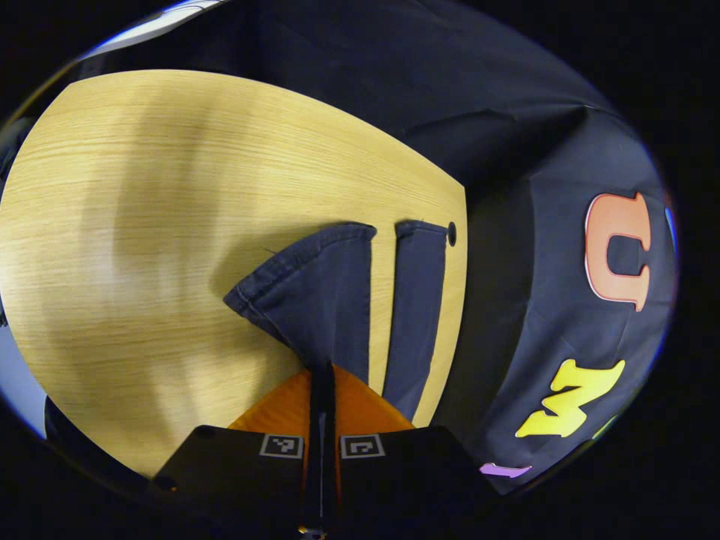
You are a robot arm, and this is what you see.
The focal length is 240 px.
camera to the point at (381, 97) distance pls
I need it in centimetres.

52.7 cm

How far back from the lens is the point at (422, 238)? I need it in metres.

0.353 m

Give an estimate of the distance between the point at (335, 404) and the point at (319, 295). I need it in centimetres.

11.3 cm

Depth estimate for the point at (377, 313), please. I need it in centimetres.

29.3 cm

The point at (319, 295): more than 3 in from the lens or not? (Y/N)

Y

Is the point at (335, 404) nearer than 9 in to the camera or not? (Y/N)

Y

